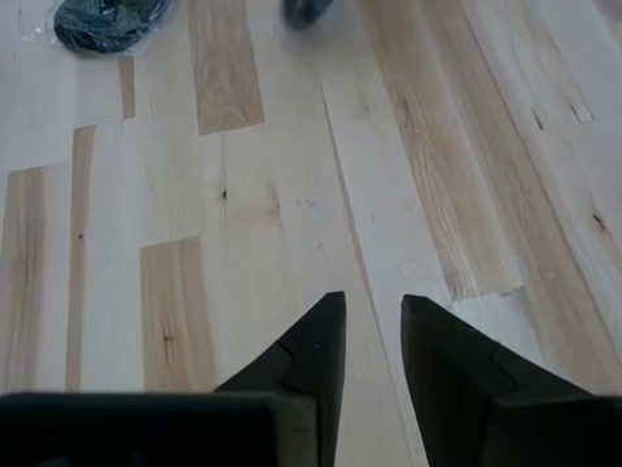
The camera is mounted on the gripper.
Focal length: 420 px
deeper object, the surface at (x=464, y=291) vs the surface at (x=138, y=30) = surface at (x=138, y=30)
camera depth of the surface at (x=182, y=145) (mm) = 292
the surface at (x=478, y=391) depth from viewpoint (mm) = 60
the surface at (x=574, y=382) camera distance (mm) = 215
the surface at (x=123, y=22) depth (from camera) (mm) = 328
the surface at (x=498, y=73) range from camera (mm) = 294
the surface at (x=478, y=391) distance from the surface at (x=182, y=145) (mm) = 271
